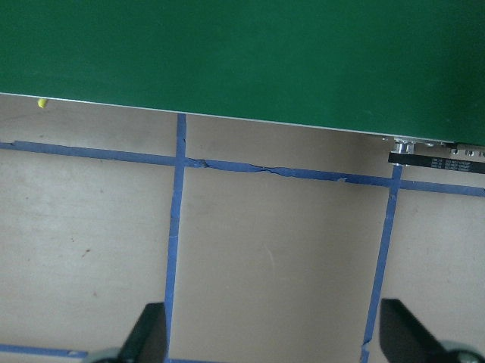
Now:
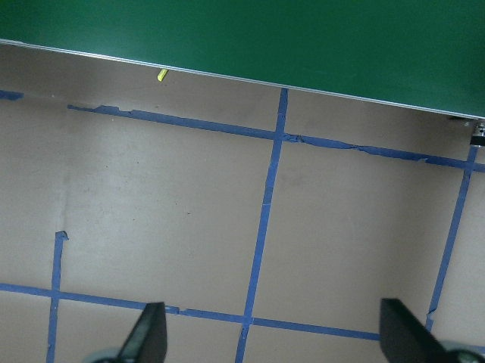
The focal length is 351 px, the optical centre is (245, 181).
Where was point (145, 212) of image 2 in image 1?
[40, 251]
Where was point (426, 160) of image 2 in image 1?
[345, 180]
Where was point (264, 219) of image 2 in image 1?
[172, 253]
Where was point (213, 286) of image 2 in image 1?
[122, 328]
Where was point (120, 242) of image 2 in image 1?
[16, 285]
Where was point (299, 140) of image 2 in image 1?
[203, 164]
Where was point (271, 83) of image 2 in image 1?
[144, 109]
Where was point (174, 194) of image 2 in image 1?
[70, 231]
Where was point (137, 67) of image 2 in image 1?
[14, 97]
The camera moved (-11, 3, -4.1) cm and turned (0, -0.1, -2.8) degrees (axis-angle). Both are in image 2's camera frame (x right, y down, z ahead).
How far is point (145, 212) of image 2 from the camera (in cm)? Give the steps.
In image 1: (40, 251)
Lens distortion: small
With the camera's turn undone = (40, 251) rotated by (0, 0.1, 2.8) degrees = (38, 241)
Shift in x = 38 − 145 = -107 px
Pixels from centre = 38 − 245 = -207 px
Depth = (focal length × move right − pixels from centre × move ahead) / shift = (351 × (-11) − (-207) × (-4.1)) / (-107) = (-3861 − 848.7) / (-107) = -4709.7 / (-107) = 44.0 cm
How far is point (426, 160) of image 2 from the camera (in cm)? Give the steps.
In image 1: (345, 180)
Lens distortion: small
With the camera's turn undone = (345, 180) rotated by (0, 0.1, 2.8) degrees = (346, 185)
Shift in x = 346 − 426 = -80 px
Pixels from centre = 346 − 245 = 101 px
Depth = (focal length × move right − pixels from centre × move ahead) / shift = (351 × (-11) − 101 × (-4.1)) / (-80) = (-3861 − (-414.1)) / (-80) = -3446.9 / (-80) = 43.1 cm
